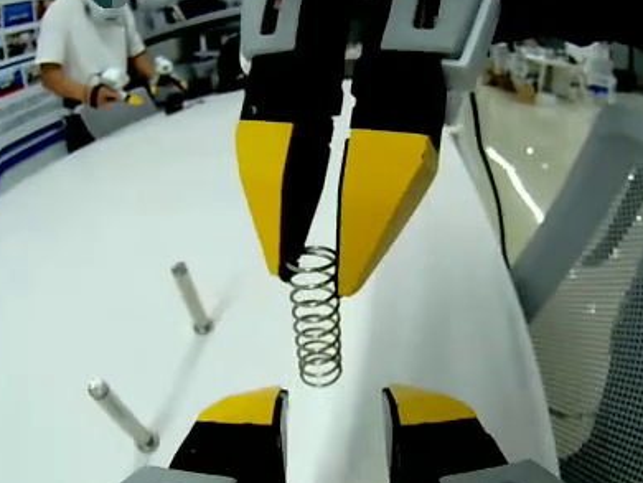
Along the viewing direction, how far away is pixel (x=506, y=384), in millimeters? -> The depth is 179 millimeters.
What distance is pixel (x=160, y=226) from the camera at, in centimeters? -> Its depth is about 40.0 centimeters.
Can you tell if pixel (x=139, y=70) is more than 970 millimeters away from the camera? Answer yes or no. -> yes
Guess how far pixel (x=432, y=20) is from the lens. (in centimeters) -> That's 7.5 centimeters.
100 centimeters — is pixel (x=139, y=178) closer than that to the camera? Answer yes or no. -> yes
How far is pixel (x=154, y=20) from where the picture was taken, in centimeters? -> Around 192.9 centimeters.
